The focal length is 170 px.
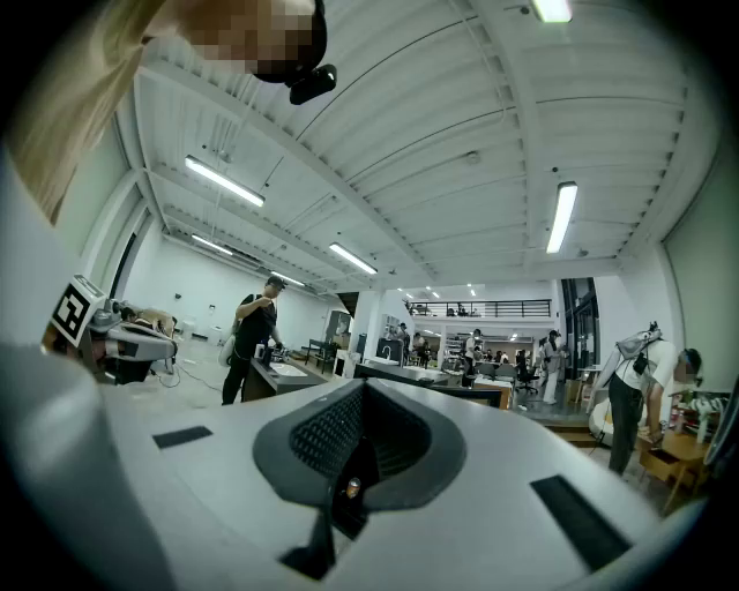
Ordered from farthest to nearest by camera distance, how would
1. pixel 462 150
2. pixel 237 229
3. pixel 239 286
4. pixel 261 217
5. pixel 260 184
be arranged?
1. pixel 239 286
2. pixel 237 229
3. pixel 261 217
4. pixel 260 184
5. pixel 462 150

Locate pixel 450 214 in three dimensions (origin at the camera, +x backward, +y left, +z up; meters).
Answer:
(-2.061, -1.032, 1.025)

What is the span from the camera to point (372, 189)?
1.948 meters

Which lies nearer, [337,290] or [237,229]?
[237,229]

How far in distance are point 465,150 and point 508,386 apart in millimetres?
3064

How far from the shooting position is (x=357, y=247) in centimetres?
337.9

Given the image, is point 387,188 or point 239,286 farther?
point 239,286

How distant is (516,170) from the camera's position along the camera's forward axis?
1.199 m

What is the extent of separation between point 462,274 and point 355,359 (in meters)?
3.249

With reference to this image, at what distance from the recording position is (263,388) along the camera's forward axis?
1418 mm

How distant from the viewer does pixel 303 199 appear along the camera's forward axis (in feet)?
7.454

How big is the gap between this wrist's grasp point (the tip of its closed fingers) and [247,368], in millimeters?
2024

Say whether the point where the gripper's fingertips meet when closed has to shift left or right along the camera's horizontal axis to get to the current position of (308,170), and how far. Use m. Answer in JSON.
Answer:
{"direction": "left", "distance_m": 0.660}

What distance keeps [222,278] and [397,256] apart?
5250mm

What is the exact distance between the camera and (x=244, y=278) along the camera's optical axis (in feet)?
15.900

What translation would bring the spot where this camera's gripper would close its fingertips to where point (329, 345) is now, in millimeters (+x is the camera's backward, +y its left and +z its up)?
(-4575, 1197, -1466)

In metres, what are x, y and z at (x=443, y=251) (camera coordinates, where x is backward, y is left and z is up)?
(-2.917, -1.272, 0.727)

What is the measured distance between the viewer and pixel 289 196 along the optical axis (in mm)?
2243

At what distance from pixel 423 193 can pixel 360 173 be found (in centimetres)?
75.7

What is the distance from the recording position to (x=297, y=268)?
5088 millimetres

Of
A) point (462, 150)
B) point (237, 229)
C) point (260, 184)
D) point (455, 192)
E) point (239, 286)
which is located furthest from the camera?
point (239, 286)

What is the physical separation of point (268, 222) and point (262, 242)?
3.952 feet

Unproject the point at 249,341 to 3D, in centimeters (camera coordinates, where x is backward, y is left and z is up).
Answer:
(-151.5, 124.4, -50.2)

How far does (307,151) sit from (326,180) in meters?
0.371

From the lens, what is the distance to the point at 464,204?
1.848 meters

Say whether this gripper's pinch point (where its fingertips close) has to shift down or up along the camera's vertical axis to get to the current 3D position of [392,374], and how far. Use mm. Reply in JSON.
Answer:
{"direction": "down", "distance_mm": 306}
